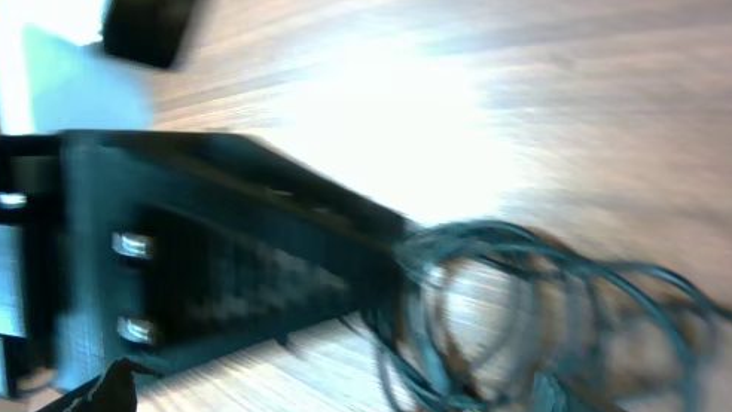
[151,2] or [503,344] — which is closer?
[151,2]

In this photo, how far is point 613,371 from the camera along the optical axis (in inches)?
10.49

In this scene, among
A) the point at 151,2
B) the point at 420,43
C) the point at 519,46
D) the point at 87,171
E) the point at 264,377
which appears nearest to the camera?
the point at 87,171

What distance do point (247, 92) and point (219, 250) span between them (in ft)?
1.373

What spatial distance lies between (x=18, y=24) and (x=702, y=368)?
311mm

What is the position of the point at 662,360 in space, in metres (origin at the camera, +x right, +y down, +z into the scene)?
(0.153, 0.080, 0.254)

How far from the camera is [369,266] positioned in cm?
11.4

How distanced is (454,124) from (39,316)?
286 millimetres

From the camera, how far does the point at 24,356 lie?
112 millimetres

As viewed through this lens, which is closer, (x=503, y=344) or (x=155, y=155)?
(x=155, y=155)

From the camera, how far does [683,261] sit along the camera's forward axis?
253mm

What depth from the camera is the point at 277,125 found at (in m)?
0.465

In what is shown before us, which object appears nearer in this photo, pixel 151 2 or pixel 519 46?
pixel 151 2

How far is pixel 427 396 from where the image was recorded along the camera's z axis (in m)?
0.332

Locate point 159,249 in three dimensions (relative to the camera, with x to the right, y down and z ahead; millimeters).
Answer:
(-49, 10, 111)

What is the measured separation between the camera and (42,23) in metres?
0.121

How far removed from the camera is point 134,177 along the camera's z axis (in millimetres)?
104

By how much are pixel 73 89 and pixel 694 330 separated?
28.9 centimetres

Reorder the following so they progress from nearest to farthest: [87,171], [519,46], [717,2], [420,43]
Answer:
[87,171] < [717,2] < [519,46] < [420,43]

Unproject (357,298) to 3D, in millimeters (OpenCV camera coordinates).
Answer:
(-2, 22, 115)

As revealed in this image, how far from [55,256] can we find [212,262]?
0.132ft

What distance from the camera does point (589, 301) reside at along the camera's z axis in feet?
0.912

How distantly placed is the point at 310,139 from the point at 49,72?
0.310 meters
